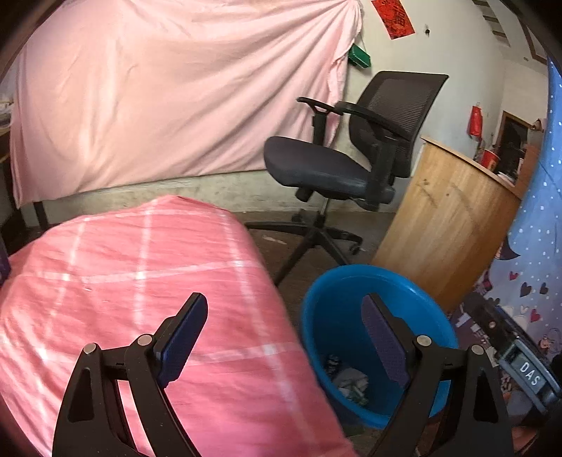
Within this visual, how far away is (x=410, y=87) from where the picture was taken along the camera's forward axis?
539mm

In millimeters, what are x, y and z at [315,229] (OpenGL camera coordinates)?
(142, 30, -893)

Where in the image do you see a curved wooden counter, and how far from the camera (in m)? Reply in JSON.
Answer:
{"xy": [446, 218], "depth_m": 0.490}

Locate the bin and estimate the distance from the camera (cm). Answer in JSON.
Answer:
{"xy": [337, 316], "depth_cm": 37.1}

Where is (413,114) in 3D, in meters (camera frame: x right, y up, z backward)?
(0.421, 0.391, -0.512)

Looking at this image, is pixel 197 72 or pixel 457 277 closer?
pixel 457 277

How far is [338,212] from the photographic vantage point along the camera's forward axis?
1.49 meters

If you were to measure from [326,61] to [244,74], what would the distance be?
0.42 metres

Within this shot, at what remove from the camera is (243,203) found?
4.070ft

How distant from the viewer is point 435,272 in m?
0.53

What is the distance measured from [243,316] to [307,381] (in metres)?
0.07

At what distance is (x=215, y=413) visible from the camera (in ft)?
0.32

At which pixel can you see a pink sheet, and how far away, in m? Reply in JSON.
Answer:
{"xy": [157, 95], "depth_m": 0.686}

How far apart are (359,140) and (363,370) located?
2.861ft

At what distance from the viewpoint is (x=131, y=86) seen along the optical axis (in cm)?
60.1

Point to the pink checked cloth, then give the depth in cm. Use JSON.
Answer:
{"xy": [122, 281], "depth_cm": 16.5}

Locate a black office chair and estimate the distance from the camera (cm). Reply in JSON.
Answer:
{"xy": [344, 165], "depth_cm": 68.8}

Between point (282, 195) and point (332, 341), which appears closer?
point (332, 341)

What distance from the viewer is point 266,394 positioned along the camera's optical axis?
0.12 m

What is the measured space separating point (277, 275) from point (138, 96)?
3.339 feet

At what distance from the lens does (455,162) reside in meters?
0.44

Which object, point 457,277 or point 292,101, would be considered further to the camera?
point 292,101
